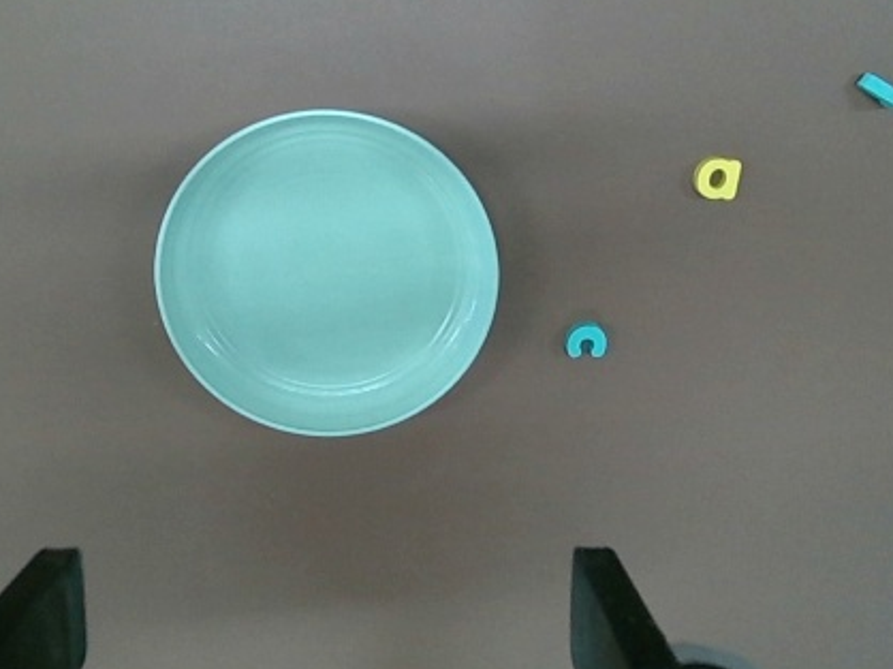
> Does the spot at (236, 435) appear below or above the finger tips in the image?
Above
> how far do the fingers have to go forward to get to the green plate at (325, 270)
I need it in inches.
13.2 in
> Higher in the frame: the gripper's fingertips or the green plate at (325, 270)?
The green plate at (325, 270)
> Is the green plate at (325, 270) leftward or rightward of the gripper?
Left
